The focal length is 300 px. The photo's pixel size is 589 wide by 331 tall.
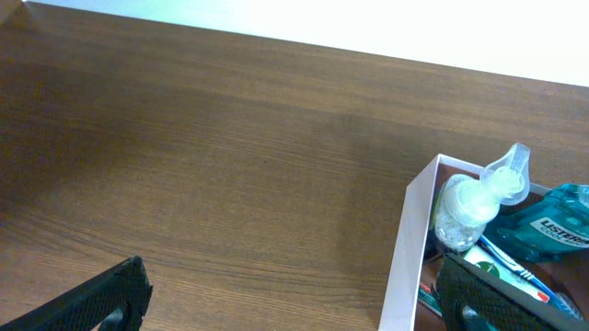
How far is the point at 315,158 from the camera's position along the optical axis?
0.437 m

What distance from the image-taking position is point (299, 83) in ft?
1.663

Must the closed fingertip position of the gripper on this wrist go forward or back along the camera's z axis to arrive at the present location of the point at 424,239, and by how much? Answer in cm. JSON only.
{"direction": "forward", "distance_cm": 20.0}

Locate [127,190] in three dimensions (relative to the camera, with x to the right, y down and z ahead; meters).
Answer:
(-0.226, 0.033, 0.400)

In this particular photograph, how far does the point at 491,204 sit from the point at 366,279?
0.166m

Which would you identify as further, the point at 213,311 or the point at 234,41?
the point at 234,41

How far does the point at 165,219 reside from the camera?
384 millimetres

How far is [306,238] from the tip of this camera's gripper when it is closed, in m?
0.291

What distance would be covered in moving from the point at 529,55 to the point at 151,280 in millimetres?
663

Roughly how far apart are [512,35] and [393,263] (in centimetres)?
41.2

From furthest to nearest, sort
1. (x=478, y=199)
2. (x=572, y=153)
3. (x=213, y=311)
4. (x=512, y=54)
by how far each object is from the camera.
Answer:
(x=512, y=54) > (x=572, y=153) > (x=213, y=311) > (x=478, y=199)

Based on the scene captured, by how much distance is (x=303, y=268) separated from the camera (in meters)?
0.362

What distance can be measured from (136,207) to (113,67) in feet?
0.888

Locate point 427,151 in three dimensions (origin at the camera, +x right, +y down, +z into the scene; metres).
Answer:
(0.200, -0.023, 0.452)

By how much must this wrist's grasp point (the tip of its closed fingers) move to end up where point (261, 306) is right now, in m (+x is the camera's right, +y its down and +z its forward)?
(-0.037, 0.126, 0.244)

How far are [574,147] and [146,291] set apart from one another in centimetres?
61.8

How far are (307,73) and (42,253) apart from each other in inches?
17.78

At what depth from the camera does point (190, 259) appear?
361 mm

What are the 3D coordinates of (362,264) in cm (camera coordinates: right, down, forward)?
(8.2, 12.1, 36.7)

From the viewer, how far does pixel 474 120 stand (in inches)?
19.09

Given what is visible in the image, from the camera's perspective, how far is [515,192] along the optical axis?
0.777 feet

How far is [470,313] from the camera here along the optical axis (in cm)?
8.1

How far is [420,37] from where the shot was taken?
50.1 cm

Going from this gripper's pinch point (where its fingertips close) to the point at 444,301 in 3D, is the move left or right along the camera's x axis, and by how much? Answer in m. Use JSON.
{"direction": "right", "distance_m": 0.047}

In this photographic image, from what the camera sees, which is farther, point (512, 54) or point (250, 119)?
point (512, 54)

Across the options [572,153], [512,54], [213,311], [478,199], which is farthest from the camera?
[512,54]

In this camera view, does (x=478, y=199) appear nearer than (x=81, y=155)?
Yes
